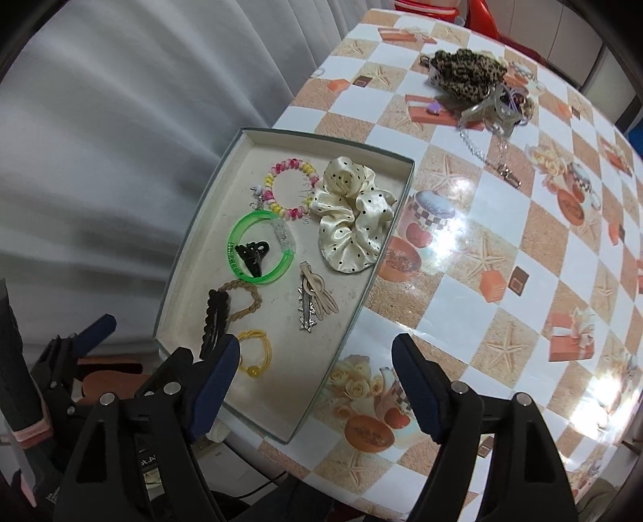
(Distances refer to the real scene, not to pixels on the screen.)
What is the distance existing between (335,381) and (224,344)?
0.157 metres

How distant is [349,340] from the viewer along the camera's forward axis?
228 millimetres

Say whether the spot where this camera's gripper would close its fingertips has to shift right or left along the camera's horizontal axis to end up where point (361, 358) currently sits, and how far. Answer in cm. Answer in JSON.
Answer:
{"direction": "right", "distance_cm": 4.4}

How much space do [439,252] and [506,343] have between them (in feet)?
0.383

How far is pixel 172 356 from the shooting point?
0.140 meters

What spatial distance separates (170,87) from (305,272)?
442 mm

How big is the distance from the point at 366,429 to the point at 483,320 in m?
0.156

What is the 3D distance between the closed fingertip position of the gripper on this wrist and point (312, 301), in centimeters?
10.7

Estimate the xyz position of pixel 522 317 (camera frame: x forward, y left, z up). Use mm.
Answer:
(178, -207, -42)

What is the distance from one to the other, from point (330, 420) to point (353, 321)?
0.115 meters

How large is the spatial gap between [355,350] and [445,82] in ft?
1.072

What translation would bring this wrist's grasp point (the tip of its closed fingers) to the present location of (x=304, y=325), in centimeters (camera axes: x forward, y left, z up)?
(10.6, 1.1, -1.2)

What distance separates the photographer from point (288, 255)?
0.241 meters

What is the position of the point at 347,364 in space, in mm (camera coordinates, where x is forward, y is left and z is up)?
(225, -31, -86)

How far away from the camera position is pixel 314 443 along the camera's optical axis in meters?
0.220

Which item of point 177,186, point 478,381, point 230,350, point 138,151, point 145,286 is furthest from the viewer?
point 145,286

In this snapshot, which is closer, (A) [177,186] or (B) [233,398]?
(B) [233,398]

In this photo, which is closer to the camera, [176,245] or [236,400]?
[236,400]

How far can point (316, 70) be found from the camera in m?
0.283

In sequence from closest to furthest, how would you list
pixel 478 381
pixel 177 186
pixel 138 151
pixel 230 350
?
pixel 230 350 < pixel 478 381 < pixel 138 151 < pixel 177 186

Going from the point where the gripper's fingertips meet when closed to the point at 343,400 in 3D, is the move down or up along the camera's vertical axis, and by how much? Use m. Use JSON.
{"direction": "down", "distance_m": 0.088}

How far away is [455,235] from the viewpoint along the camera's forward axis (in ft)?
0.687

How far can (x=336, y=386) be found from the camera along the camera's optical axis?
0.736ft

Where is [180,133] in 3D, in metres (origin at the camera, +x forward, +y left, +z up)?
(0.379, 0.266, 0.281)

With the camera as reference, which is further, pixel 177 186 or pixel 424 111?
pixel 177 186

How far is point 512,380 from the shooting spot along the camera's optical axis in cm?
17.3

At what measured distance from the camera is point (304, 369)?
0.765ft
